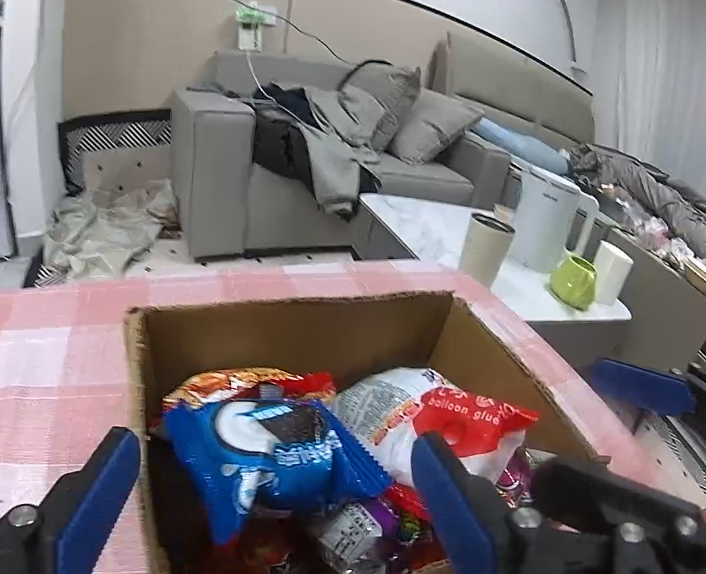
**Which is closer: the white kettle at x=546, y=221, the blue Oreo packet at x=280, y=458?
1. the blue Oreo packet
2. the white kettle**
1

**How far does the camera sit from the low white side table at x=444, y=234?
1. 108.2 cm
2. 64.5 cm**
1

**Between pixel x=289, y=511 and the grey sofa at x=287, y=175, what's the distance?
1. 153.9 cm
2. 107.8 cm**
1

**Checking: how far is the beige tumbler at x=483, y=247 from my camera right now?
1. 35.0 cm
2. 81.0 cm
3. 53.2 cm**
2

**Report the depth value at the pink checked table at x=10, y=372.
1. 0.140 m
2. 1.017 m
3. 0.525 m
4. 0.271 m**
4

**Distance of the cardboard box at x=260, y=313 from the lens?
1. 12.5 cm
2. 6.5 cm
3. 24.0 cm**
3

